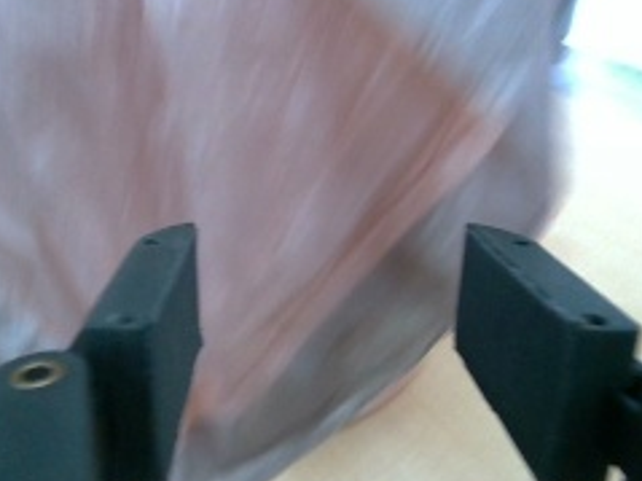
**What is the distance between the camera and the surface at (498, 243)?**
I'd say 3.8 in.

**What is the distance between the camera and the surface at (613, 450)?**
I'd say 3.0 in.

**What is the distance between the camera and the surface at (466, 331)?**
I'd say 4.0 in.

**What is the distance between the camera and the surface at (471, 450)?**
I'd say 12.0 in.

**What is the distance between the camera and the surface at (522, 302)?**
I'd say 3.3 in.

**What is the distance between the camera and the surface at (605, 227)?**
I'd say 16.9 in.

